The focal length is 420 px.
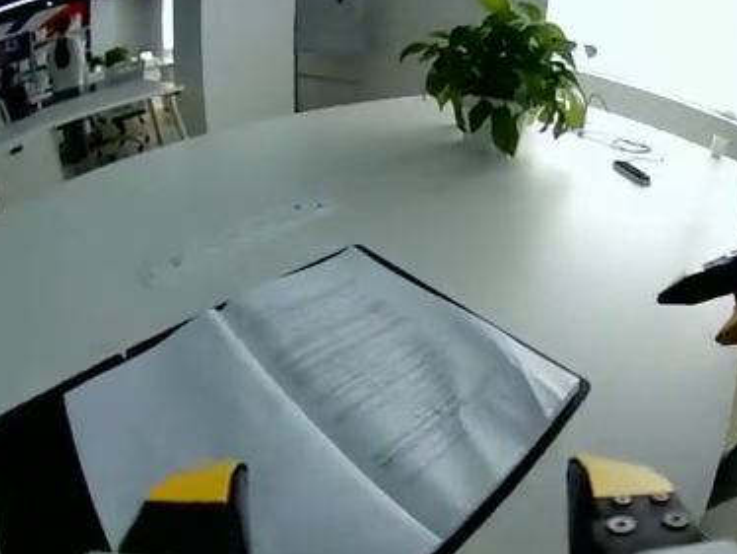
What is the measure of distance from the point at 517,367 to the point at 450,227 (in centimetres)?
28.3

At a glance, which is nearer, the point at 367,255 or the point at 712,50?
the point at 367,255

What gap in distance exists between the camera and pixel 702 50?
142.1cm

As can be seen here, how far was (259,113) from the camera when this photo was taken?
2831mm

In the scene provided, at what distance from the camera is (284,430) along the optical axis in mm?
287

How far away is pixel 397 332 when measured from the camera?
37.5 centimetres

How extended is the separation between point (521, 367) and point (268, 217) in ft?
1.352

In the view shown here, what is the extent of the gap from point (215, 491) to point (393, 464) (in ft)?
0.651

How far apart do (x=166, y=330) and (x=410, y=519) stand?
0.295 m

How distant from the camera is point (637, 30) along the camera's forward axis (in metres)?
1.649

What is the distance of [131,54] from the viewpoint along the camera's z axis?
4030 mm

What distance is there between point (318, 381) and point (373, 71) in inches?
126.71

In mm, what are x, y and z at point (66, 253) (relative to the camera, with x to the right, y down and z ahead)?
(-466, -35, 514)

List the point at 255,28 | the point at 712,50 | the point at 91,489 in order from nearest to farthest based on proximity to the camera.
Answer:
the point at 91,489 < the point at 712,50 < the point at 255,28

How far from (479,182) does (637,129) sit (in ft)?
3.773

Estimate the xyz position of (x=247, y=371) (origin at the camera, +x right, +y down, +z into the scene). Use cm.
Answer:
(-10.2, 7.9, 33.3)

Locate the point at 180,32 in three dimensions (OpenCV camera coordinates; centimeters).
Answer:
(-138.8, -172.3, 238.1)

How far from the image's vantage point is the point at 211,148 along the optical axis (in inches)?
34.99

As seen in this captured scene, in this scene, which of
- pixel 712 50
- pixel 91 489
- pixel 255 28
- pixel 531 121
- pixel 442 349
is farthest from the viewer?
pixel 255 28

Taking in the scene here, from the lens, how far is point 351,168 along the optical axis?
2.486 feet

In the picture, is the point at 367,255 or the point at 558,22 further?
the point at 558,22

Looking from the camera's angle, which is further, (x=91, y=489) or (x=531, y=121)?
(x=531, y=121)

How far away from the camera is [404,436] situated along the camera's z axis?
28.1cm
